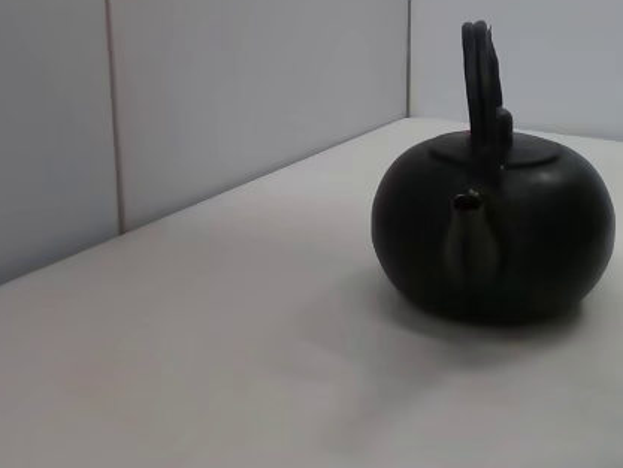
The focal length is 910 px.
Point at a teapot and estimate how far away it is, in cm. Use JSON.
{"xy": [522, 253], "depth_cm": 45.3}
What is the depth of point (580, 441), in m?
0.38
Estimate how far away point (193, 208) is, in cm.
66.5
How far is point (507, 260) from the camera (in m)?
0.45
